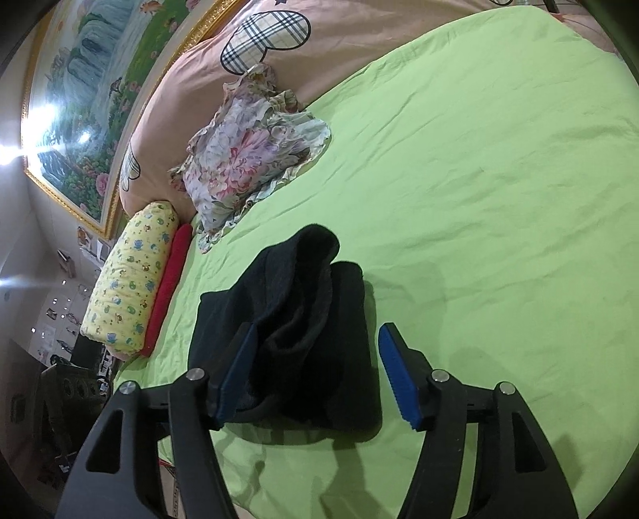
Report the depth value at the point at (357, 314). No need to be exact. Tell me briefly.

164 millimetres or so.

Report the depth value at the point at (296, 257). No need to be exact. Tell me briefly.

162 millimetres or so.

Report the depth value at the point at (372, 387). No need to be exact. Tell me briefly.

139 millimetres or so.

